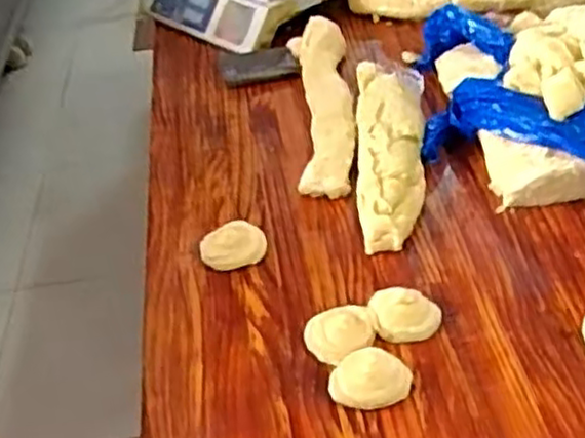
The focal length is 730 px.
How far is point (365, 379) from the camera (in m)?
0.786
